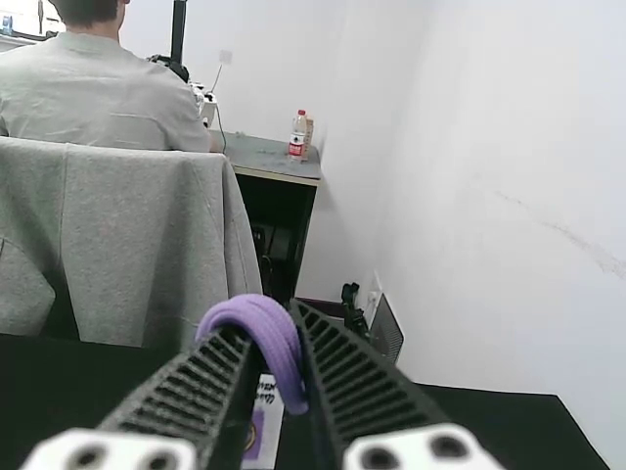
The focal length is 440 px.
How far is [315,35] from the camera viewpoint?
6.025ft

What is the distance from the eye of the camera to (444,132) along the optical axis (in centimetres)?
131.2

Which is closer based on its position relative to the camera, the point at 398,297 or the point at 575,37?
the point at 575,37

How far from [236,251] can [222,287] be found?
7.3 cm

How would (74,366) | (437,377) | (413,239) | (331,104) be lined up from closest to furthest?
(74,366), (437,377), (413,239), (331,104)

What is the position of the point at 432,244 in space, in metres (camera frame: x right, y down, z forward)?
(0.358, 0.038, 1.252)

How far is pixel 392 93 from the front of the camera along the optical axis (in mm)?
1717

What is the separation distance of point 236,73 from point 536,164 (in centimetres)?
142.5

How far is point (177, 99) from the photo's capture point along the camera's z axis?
3.209 feet

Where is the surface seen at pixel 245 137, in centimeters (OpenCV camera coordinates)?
(-27.6, -42.6, 202.0)

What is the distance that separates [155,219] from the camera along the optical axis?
2.527ft

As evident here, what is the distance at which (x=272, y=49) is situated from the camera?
1.88 metres

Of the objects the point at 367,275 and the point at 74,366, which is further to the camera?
the point at 367,275

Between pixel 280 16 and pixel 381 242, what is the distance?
1.01m

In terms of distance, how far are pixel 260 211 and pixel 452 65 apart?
3.321 ft

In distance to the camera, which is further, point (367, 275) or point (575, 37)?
point (367, 275)

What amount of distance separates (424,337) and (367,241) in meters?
0.74

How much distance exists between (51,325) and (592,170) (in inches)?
37.22

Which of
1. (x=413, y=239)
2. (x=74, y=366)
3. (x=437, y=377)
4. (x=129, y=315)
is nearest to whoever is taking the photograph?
(x=74, y=366)

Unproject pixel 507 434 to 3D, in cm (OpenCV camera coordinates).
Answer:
(26.1, 26.4, 57.7)

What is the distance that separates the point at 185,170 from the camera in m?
0.78

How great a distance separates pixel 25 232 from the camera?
733mm

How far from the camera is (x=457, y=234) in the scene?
111.6 centimetres
